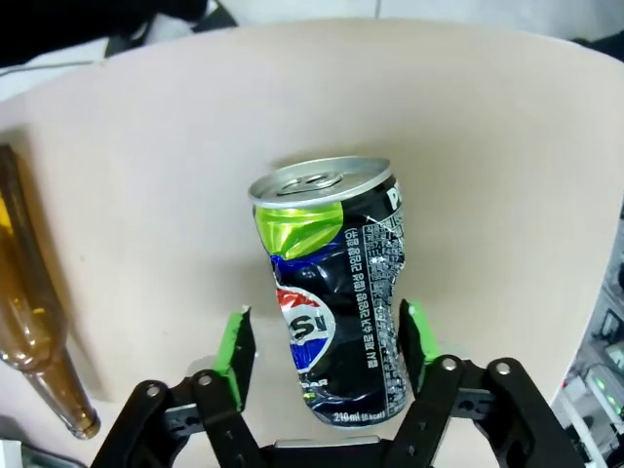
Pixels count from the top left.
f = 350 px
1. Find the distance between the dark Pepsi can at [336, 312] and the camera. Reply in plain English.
From the viewpoint of this photo, the dark Pepsi can at [336, 312] is 12.1 cm away.
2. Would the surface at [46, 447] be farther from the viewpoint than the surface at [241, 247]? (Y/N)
Y
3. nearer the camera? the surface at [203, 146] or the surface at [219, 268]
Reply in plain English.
Between the surface at [203, 146] and the surface at [219, 268], the one more in the foreground is the surface at [203, 146].
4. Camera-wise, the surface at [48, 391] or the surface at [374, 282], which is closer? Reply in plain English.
Measured from the camera, the closer of the surface at [48, 391] and the surface at [374, 282] is the surface at [374, 282].
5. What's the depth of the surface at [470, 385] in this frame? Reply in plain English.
Relative to the camera, the surface at [470, 385] sits at a depth of 9.3 cm.
